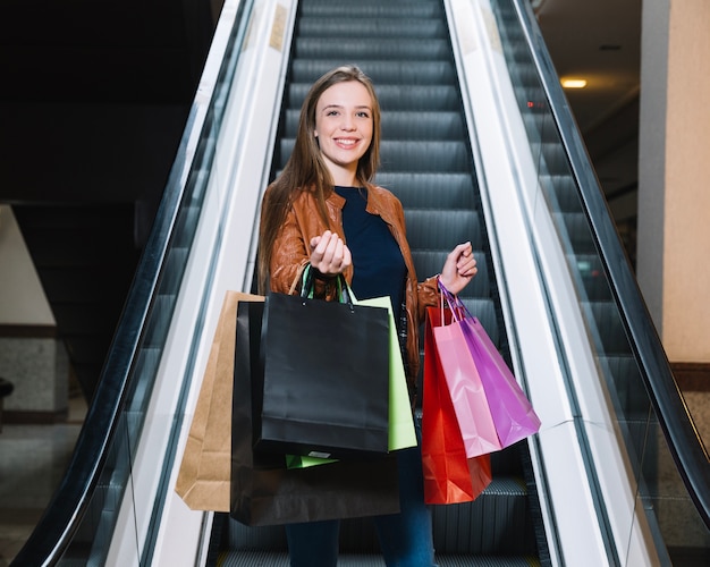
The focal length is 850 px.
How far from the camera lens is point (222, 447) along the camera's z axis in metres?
1.62

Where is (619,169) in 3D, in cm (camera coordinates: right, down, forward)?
(421, -181, 1355)

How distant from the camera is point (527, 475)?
3078 mm

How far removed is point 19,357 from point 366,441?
12161 millimetres

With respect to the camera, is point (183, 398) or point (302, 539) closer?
point (302, 539)

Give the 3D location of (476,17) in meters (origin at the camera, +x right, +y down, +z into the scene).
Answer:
(0.87, -1.91, 6.12)

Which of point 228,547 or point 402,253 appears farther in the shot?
point 228,547

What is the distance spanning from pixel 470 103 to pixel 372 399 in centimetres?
412

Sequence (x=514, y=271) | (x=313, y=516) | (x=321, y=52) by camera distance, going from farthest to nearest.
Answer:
(x=321, y=52) > (x=514, y=271) > (x=313, y=516)

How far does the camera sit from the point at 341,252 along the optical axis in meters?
1.56

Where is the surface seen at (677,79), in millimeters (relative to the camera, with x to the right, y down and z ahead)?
(1761, -1111, 4656)

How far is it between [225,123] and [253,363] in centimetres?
305

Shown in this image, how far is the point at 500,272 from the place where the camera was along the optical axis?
3.91 m

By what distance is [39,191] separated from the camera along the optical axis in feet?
25.2

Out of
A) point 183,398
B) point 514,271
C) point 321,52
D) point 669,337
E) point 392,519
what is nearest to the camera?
point 392,519

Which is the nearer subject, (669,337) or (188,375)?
(188,375)

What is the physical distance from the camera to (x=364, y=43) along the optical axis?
718 cm

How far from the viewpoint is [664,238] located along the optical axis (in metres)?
4.54

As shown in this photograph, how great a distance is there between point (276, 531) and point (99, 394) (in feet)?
4.38

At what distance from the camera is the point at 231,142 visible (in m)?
4.39

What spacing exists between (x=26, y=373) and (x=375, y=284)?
1179 centimetres

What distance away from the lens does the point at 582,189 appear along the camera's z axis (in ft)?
9.52

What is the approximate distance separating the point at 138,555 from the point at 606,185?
46.4 feet
